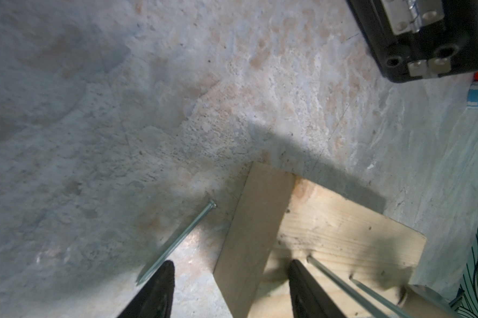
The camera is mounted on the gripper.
<question>What left/right and up/down correction puts the pale wooden block at (338, 228) dead ahead of the jaws? I need it in mm.</question>
<answer>right 62, then up 10</answer>
<question>Give the distance from the end effector fingertips to the upright steel nails at (335, 279). I need it in mm. Digits only.</question>
<answer>51</answer>
<question>tcp to the pale wooden block at (338, 228) along the approach axis, how far
I need it in mm. Digits only.</question>
<answer>14</answer>
